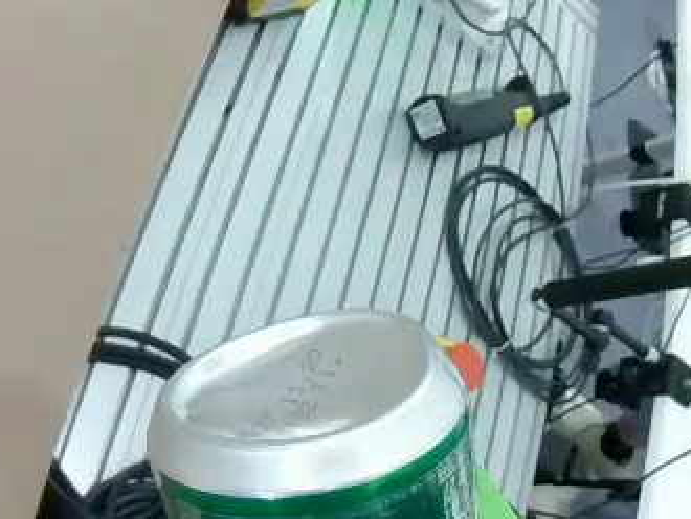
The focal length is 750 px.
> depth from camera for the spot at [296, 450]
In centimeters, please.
about 9.7 cm
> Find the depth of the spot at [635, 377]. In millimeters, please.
about 761 mm
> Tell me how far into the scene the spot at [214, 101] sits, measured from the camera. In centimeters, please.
about 59.9 cm
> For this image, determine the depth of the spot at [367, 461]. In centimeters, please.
about 9.7 cm
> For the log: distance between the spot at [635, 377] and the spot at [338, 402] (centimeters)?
about 73.2 cm
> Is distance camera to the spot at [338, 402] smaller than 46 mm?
nope
